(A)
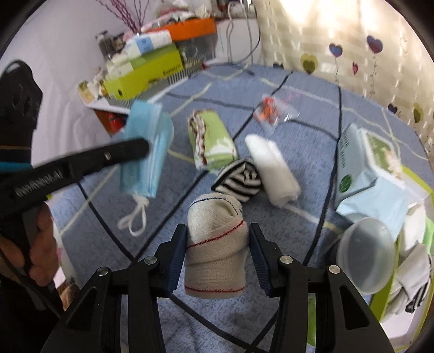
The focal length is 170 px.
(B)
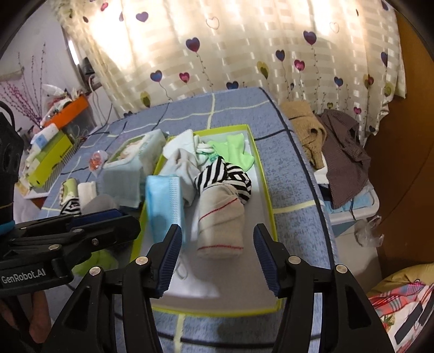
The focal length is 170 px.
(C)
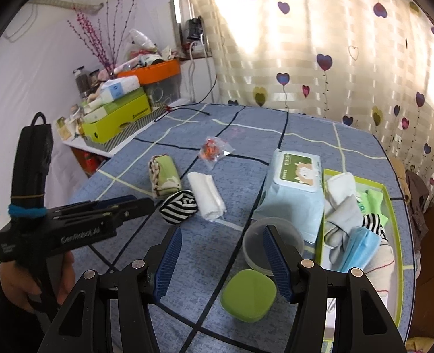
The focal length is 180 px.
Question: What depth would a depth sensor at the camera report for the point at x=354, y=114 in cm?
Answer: The point at x=354, y=114 appears at a camera distance of 48 cm.

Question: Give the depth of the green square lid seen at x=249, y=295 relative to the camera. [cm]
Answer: The green square lid seen at x=249, y=295 has a depth from the camera of 14 cm.

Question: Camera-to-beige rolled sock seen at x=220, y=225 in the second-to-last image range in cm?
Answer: From the lens, the beige rolled sock seen at x=220, y=225 in the second-to-last image is about 15 cm away.

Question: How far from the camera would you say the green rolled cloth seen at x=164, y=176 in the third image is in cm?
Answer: Measured from the camera, the green rolled cloth seen at x=164, y=176 in the third image is 32 cm away.

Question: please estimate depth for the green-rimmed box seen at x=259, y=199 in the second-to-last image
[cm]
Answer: The distance from the camera to the green-rimmed box seen at x=259, y=199 in the second-to-last image is 21 cm.

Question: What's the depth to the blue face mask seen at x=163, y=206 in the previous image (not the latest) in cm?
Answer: The blue face mask seen at x=163, y=206 in the previous image (not the latest) sits 16 cm from the camera.

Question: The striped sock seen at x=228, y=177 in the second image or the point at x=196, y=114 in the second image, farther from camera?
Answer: Of the striped sock seen at x=228, y=177 in the second image and the point at x=196, y=114 in the second image, the one farther from the camera is the point at x=196, y=114 in the second image.

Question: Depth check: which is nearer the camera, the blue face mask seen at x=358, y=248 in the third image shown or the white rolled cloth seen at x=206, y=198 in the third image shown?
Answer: For the blue face mask seen at x=358, y=248 in the third image shown versus the white rolled cloth seen at x=206, y=198 in the third image shown, closer to the camera is the blue face mask.

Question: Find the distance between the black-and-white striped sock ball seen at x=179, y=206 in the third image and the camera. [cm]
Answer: The black-and-white striped sock ball seen at x=179, y=206 in the third image lies at roughly 26 cm from the camera.

